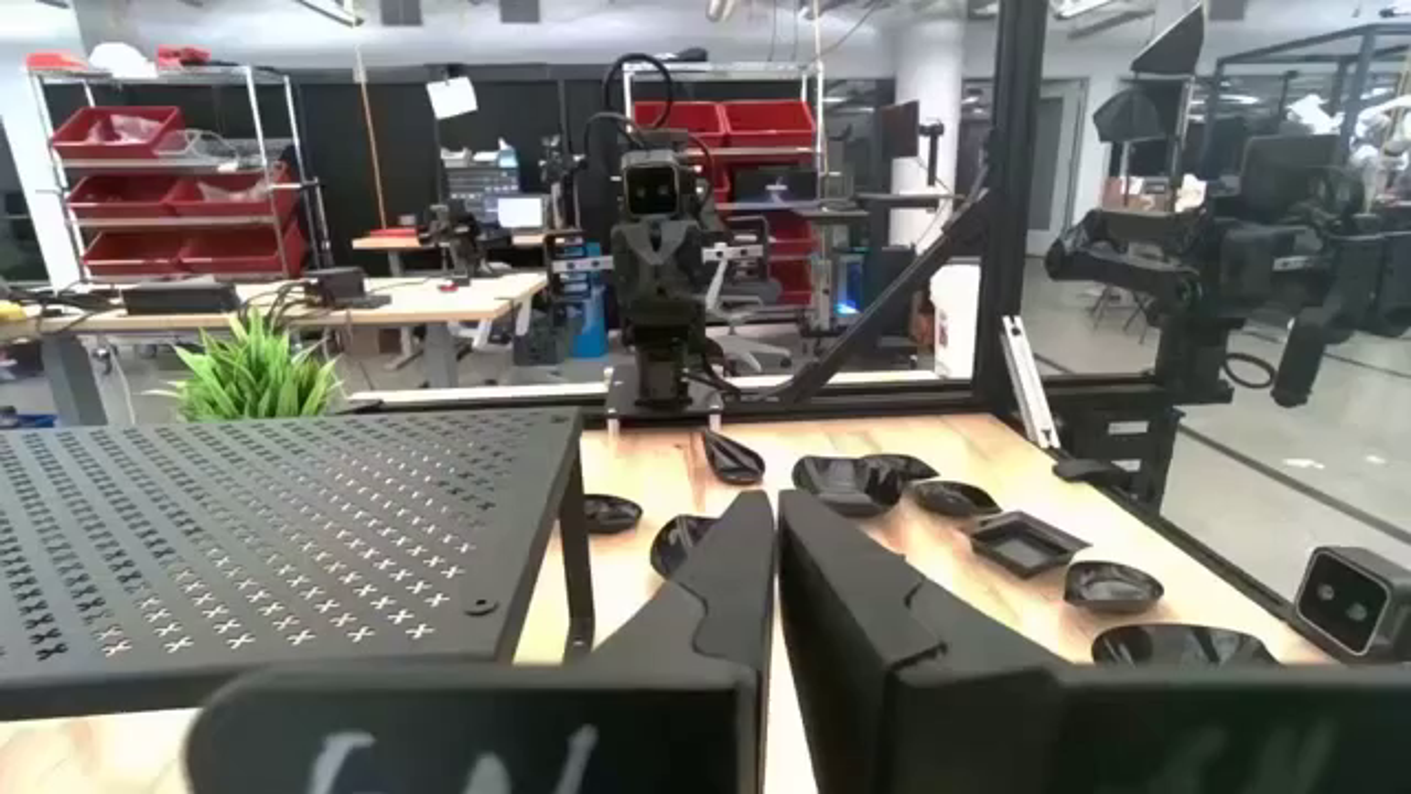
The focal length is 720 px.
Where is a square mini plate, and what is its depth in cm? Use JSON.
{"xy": [1017, 541], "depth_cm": 49.8}
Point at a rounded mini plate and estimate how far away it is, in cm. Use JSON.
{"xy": [1110, 587], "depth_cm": 42.9}
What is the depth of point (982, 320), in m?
0.77
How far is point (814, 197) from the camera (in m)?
4.41
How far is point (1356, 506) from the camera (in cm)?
243.0
